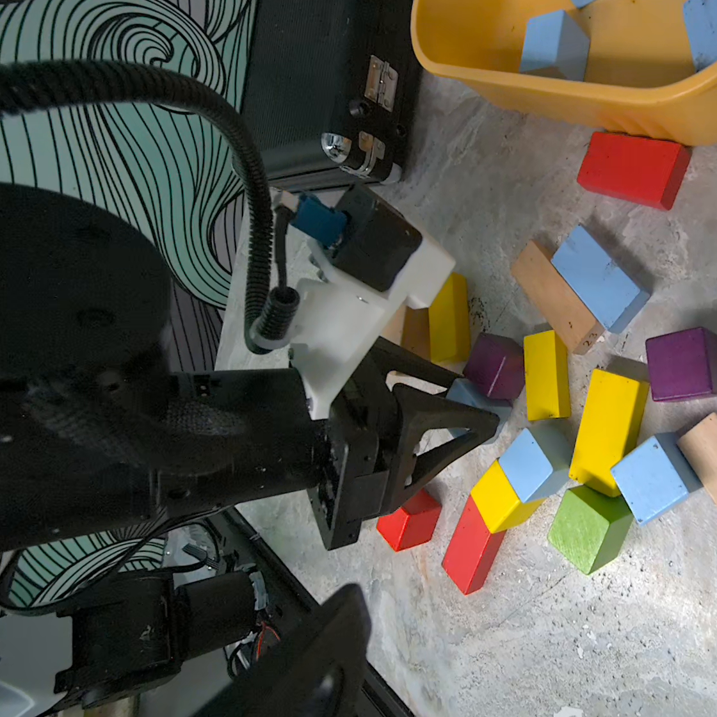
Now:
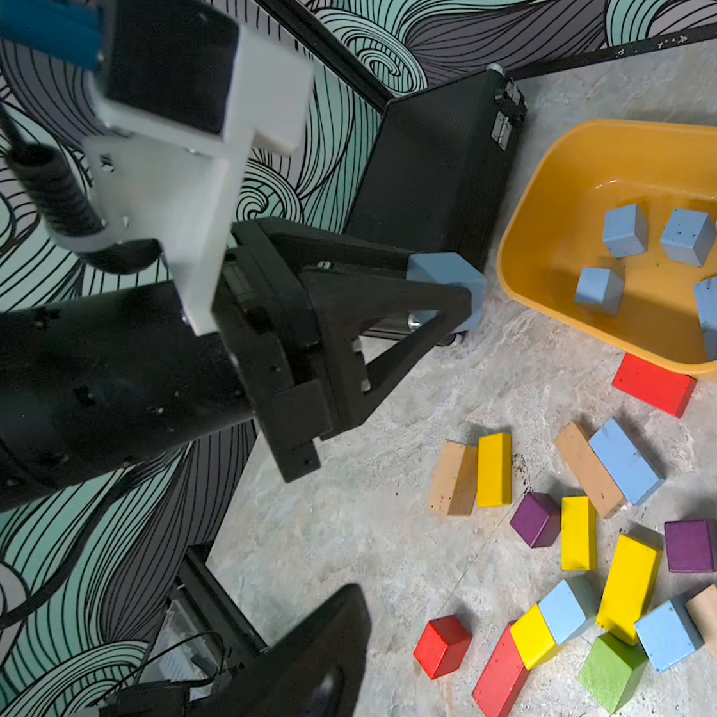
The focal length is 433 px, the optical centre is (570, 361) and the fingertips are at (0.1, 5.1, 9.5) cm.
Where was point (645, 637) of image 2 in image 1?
[624, 484]
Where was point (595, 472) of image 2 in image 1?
[561, 299]
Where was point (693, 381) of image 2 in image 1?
[685, 152]
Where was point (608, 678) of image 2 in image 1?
[582, 535]
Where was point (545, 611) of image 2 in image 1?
[506, 468]
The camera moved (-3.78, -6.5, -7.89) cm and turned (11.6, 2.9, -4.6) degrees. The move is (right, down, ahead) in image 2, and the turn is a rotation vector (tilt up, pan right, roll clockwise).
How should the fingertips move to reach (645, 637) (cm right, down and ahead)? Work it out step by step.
In image 1: (624, 484)
Lens distortion: small
Corrected for the turn = (624, 484) rotated by (-11.6, -2.9, 4.6) degrees = (591, 589)
Disparity in x = 591 - 645 = -54 px
Pixels from centre = 591 - 570 = 21 px
Depth = (focal length × move right - pixels from centre × move ahead) / disparity = (433 × (-3.78) - 21 × (-7.89)) / (-54) = (-1636.74 - (-165.69)) / (-54) = -1471.05 / (-54) = 27.2 cm
Right of the camera ≈ 4.7 cm
Down from the camera ≈ 16.2 cm
From the fingertips = (right, down, depth) - fingertips = (4.7, 16.2, 27.2) - (0.1, 5.1, 9.5) = (4.6, 11.1, 17.7) cm
If I closed now, would that point be between the fingertips? no
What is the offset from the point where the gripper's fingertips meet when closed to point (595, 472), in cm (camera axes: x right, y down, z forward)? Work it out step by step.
In image 1: (561, 299)
Lens distortion: small, but non-square pixels can throw off triangulation
Estimated depth ≈ 34.1 cm
Right of the camera ≈ 1.9 cm
Down from the camera ≈ 8.2 cm
From the fingertips = (right, down, depth) - fingertips = (1.9, 8.2, 34.1) - (0.1, 5.1, 9.5) = (1.8, 3.1, 24.6) cm
If I closed now, would that point be between the fingertips? no
